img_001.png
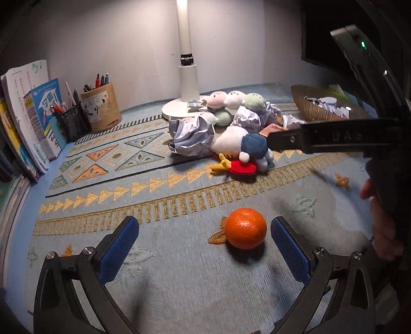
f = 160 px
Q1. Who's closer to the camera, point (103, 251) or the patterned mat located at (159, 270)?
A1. Looks like point (103, 251).

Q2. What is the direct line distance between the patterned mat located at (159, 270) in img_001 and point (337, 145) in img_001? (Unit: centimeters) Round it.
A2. It's about 17 cm.

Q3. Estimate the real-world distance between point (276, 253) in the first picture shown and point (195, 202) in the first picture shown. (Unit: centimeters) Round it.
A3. Best guess: 10 cm.

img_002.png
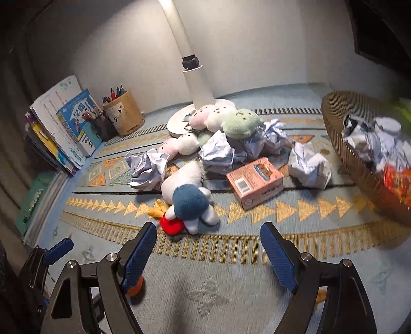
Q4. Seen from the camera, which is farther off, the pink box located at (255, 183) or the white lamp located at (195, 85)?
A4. The white lamp, I'd say.

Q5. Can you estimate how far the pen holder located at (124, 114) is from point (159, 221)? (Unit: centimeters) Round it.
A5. It comes to 35 cm.

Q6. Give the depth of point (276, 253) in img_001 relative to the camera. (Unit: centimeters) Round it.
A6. Point (276, 253) in img_001 sits about 12 cm away.

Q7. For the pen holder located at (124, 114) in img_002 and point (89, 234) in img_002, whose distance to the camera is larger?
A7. The pen holder located at (124, 114) in img_002 is farther.

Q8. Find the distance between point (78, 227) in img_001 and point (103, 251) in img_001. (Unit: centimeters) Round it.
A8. Just about 15 cm.

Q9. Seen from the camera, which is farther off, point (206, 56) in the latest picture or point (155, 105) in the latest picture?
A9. Point (155, 105) in the latest picture is farther.

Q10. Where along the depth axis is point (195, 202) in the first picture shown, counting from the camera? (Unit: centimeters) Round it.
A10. 18 cm, roughly.

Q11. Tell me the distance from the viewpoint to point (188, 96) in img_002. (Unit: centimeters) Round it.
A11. It's roughly 39 cm from the lens.

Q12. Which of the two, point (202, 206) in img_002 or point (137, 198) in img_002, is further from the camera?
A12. That would be point (137, 198) in img_002.

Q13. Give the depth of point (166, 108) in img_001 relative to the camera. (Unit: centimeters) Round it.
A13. 36 cm or so.

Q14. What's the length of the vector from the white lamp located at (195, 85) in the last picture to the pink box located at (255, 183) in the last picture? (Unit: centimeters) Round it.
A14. Close to 25 cm.

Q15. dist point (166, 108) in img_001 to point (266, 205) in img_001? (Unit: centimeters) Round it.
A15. 32 cm or so.

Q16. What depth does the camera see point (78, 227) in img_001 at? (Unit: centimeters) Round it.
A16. 15 cm from the camera.

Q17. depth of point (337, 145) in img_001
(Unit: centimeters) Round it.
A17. I'd say 7 cm.

